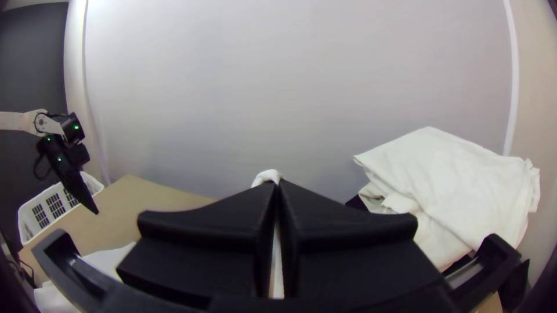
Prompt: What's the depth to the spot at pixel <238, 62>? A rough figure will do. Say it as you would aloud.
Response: nineteen inches

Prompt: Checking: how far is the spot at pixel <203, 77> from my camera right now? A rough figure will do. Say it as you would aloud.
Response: twenty inches

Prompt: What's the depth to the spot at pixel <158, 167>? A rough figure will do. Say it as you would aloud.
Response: twenty-six inches

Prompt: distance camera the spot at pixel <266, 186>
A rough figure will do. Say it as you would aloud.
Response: three inches

